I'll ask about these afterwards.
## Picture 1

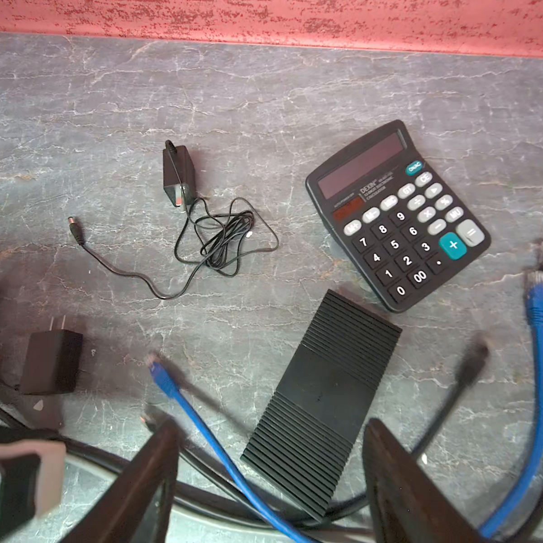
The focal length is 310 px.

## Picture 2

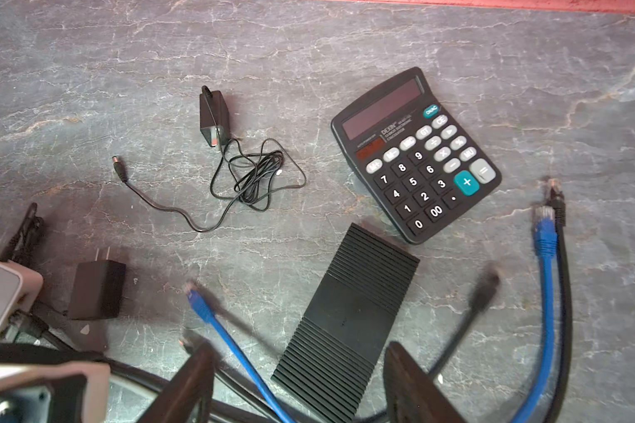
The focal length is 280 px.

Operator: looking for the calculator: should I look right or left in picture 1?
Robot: Right.
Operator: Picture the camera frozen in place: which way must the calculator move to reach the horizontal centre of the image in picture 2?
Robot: Left.
